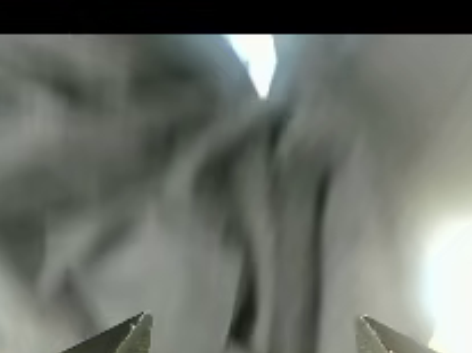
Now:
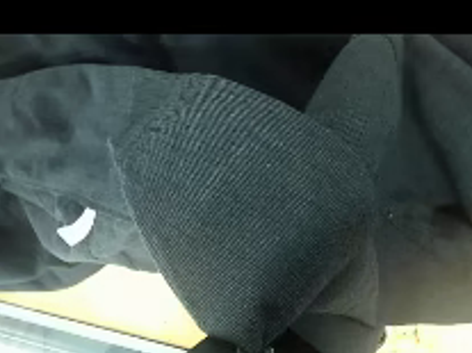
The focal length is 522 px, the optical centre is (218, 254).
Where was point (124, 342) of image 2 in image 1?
out of view
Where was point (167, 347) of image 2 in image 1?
out of view
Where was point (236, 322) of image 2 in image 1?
moved
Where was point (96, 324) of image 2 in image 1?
out of view
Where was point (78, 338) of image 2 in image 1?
out of view
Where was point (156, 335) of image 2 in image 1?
out of view
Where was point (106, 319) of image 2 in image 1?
out of view
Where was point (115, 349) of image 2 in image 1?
out of view
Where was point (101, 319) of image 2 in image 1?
out of view
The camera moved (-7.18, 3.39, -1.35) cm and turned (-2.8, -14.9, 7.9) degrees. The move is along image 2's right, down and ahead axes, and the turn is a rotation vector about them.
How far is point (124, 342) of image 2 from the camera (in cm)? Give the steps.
In image 1: out of view, so can't triangulate
Depth by eye ≈ 45.7 cm
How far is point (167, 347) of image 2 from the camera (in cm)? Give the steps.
In image 1: out of view, so can't triangulate
Depth by eye ≈ 44.9 cm
